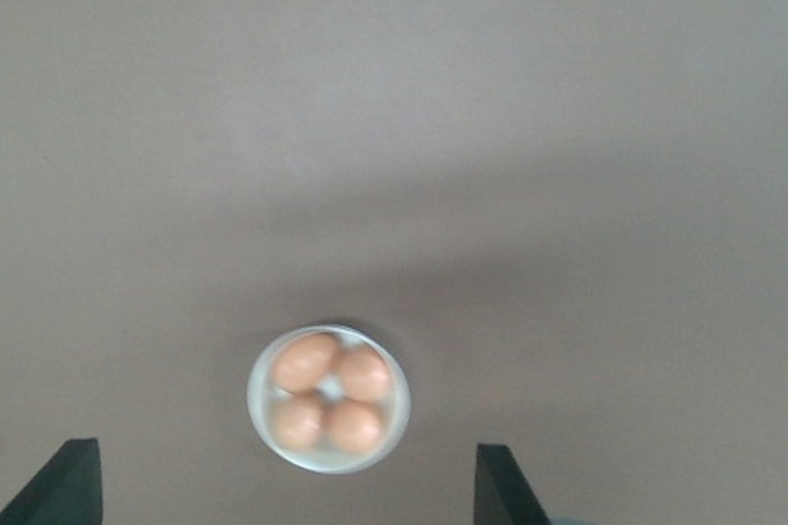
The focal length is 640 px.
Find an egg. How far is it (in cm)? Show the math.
Position in the image: (308, 357)
Opposite edges: (280, 386), (331, 335)
Apparent size = sqrt((331 - 280)^2 + (386 - 335)^2) = 72 px
Physical size: about 5.7 cm
Distance = focal length * physical size / apparent size = 640 * 5.7 / 72 = 50.7 cm
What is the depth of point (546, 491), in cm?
54.1
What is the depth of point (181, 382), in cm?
54.9
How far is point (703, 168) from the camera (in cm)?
49.7
